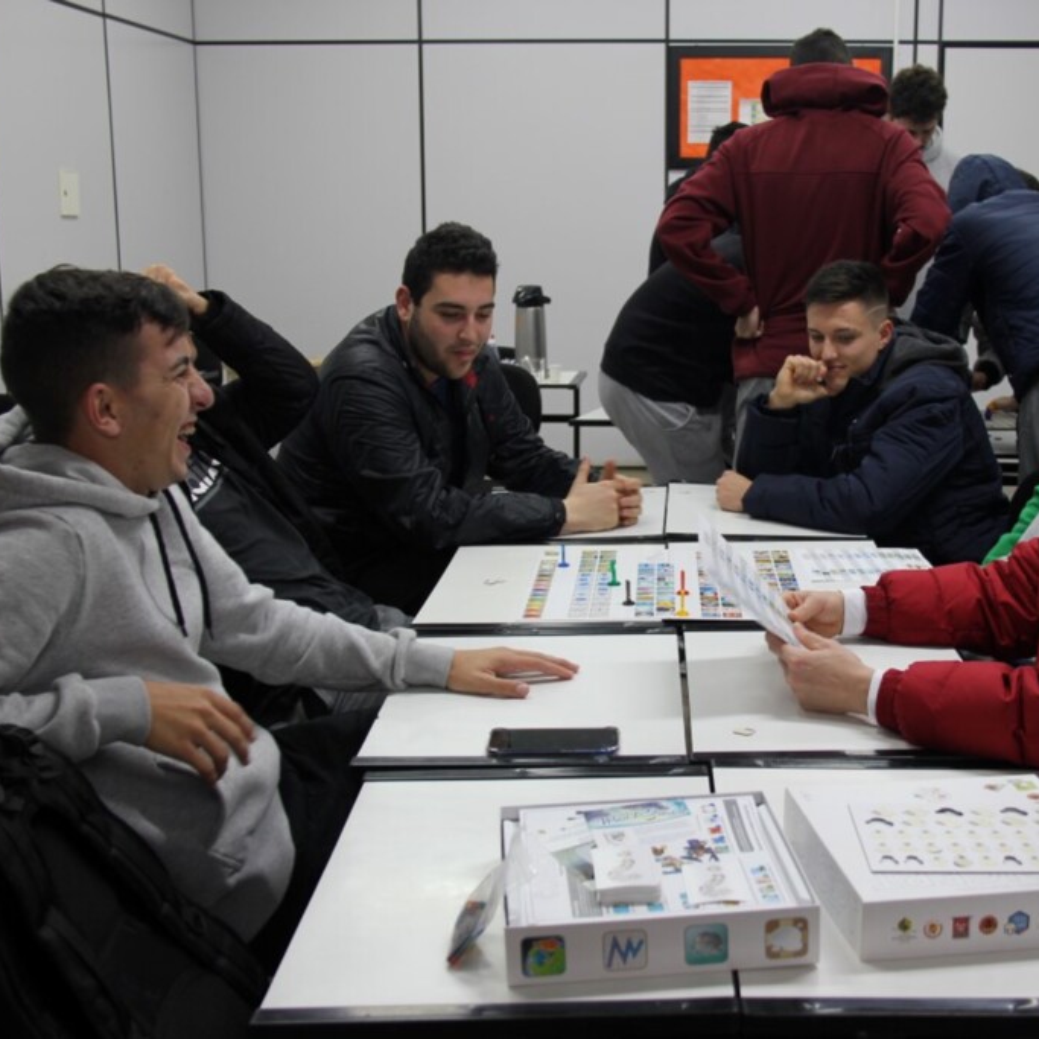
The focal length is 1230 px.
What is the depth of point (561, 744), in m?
1.47
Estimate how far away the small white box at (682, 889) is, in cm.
101.0
